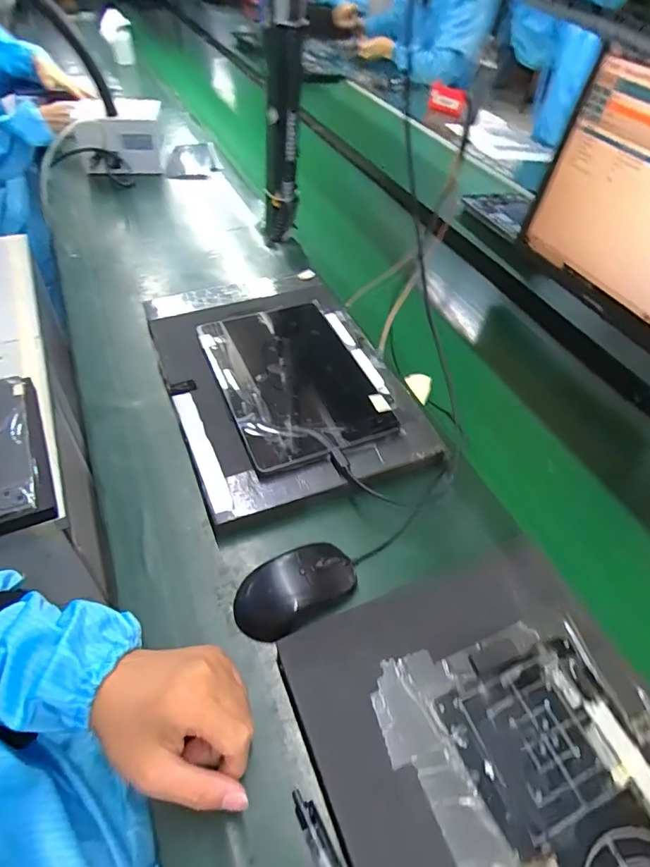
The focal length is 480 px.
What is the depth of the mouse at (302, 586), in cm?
42.6
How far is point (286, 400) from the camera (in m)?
0.568
